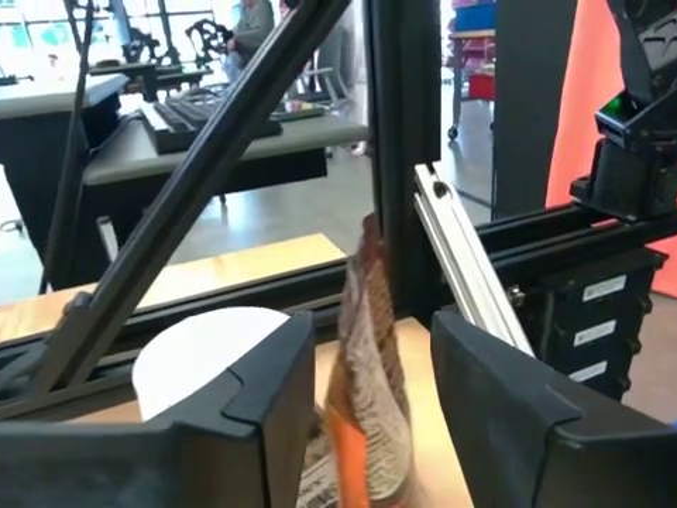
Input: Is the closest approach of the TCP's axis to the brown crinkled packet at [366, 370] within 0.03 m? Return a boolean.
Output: True
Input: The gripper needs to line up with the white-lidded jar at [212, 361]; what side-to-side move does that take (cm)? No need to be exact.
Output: left: 4
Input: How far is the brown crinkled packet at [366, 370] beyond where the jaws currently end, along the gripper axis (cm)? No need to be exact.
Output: 1
